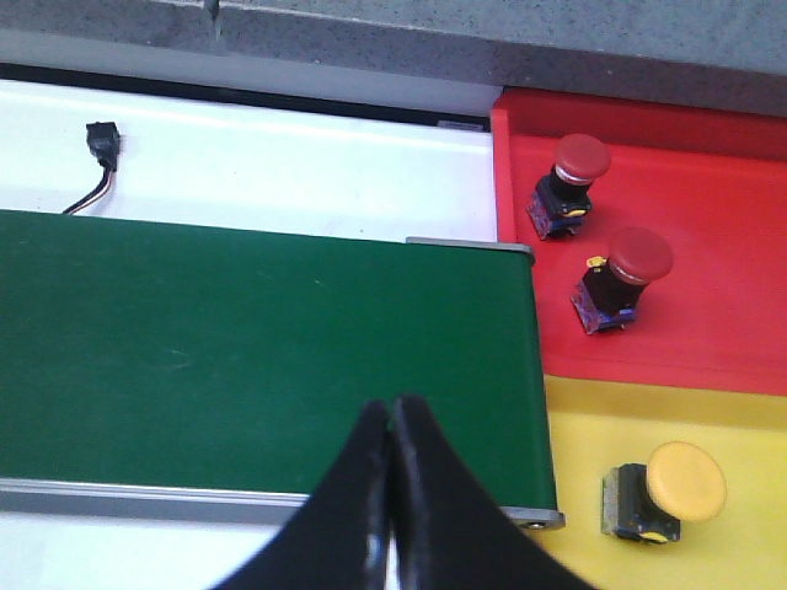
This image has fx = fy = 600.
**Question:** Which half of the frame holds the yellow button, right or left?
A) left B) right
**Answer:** B

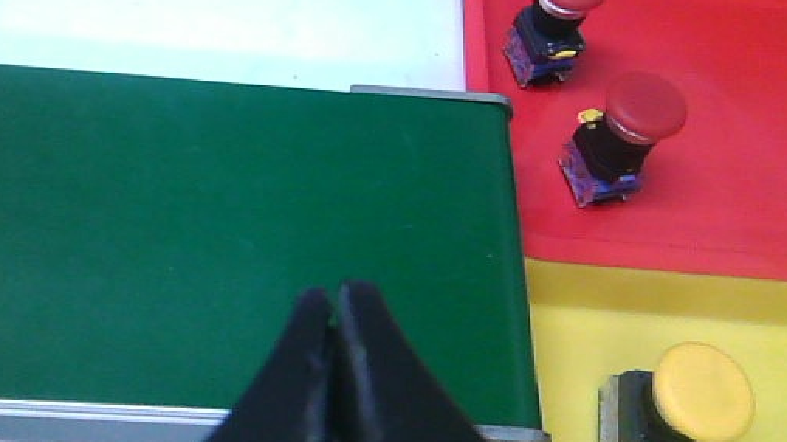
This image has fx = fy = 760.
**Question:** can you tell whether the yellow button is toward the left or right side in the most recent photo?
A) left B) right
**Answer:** B

